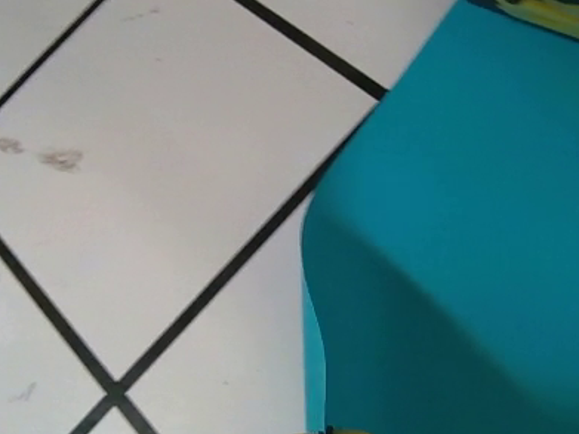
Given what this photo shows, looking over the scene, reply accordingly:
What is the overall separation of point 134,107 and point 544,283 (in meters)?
0.121

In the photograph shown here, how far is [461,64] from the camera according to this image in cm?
14.5

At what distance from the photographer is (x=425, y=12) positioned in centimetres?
15.5

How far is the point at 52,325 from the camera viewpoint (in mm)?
155

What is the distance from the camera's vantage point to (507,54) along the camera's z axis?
14.2 centimetres

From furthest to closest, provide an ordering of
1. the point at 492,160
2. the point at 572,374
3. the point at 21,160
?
1. the point at 21,160
2. the point at 492,160
3. the point at 572,374

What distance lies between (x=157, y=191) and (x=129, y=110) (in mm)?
29

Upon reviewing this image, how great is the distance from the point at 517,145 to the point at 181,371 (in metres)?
0.095

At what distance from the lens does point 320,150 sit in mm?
150

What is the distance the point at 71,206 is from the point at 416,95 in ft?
0.325

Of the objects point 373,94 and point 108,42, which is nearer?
point 373,94

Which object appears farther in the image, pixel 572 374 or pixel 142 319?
pixel 142 319

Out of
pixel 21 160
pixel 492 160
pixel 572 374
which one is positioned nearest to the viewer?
pixel 572 374

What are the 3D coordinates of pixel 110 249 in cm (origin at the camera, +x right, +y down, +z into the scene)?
(-4.8, 0.9, 15.8)

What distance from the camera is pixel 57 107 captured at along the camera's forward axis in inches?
7.16

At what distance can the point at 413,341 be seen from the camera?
0.410 feet

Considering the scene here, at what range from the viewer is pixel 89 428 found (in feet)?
0.466

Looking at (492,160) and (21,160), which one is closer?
(492,160)

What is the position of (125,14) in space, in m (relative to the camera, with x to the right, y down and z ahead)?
(-0.051, -0.063, 0.187)

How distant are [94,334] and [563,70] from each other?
0.132 meters

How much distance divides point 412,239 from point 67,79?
0.119m

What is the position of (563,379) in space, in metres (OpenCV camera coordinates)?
(0.055, 0.033, 0.113)

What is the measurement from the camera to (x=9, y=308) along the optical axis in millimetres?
161
